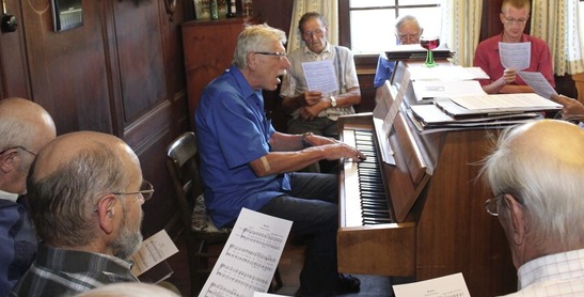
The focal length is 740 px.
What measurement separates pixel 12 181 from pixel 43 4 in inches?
33.6

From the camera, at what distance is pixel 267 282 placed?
7.35 feet

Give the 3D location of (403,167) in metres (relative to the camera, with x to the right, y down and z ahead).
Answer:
(0.40, 0.07, 2.68)

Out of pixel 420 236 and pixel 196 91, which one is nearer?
pixel 420 236

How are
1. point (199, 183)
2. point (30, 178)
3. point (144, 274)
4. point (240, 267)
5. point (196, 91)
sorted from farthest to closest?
point (196, 91)
point (199, 183)
point (144, 274)
point (240, 267)
point (30, 178)

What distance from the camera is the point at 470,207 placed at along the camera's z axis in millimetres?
2299

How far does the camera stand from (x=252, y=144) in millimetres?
3096

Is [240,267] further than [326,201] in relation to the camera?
No

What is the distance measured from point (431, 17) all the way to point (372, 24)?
1.42ft

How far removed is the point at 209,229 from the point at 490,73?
228cm

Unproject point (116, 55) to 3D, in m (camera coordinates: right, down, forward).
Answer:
(-0.83, -0.44, 3.53)

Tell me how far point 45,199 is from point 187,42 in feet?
9.92

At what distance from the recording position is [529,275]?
4.84 ft

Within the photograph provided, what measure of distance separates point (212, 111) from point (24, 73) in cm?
83

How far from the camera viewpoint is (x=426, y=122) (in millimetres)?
2261

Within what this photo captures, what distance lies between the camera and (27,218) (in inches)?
83.9

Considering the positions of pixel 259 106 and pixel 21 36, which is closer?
pixel 21 36

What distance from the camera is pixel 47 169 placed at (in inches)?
65.0

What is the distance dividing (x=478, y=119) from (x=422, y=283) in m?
0.69

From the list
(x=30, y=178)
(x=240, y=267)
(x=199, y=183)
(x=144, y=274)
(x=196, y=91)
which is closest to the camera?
(x=30, y=178)

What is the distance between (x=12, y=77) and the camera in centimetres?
246

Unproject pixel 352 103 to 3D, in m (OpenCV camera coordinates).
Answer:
(0.38, -0.28, 4.65)

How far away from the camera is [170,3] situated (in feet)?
14.3
